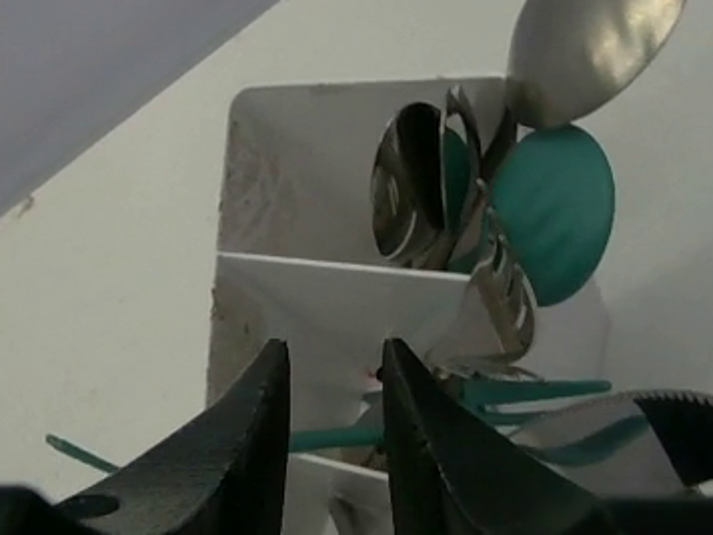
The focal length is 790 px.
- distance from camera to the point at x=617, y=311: 11.7 in.
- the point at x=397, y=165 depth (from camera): 7.5 in.
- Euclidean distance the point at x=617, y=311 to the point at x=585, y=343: 1.6 in.
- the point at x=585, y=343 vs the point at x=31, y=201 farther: The point at x=31, y=201.
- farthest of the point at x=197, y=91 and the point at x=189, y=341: The point at x=197, y=91.
